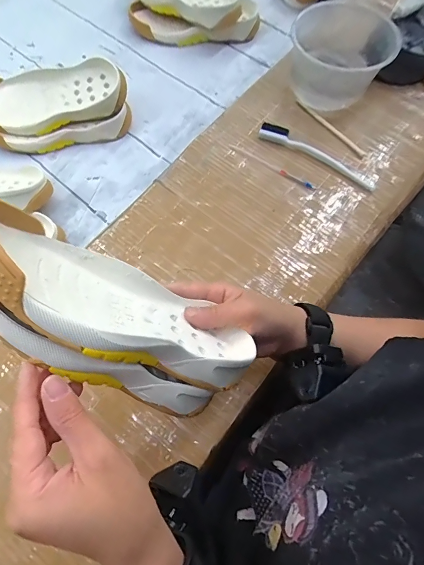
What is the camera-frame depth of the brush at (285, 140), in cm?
49.1
